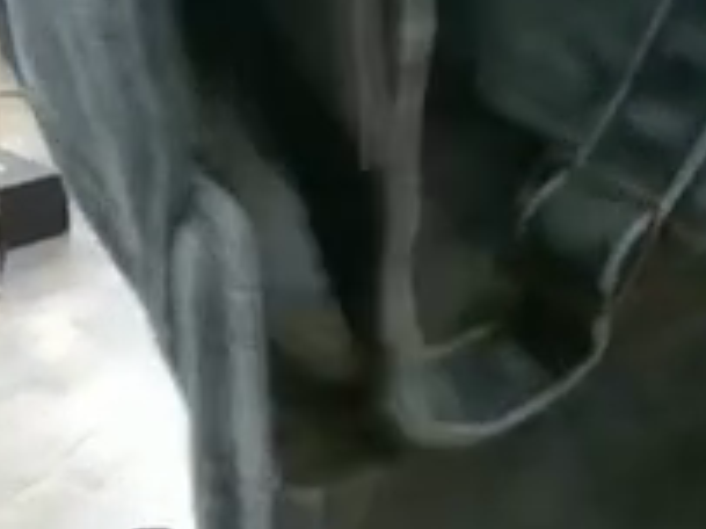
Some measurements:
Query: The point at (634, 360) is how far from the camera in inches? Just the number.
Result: 7
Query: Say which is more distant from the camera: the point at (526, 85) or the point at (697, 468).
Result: point at (697, 468)
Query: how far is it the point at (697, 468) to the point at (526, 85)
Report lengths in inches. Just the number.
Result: 3
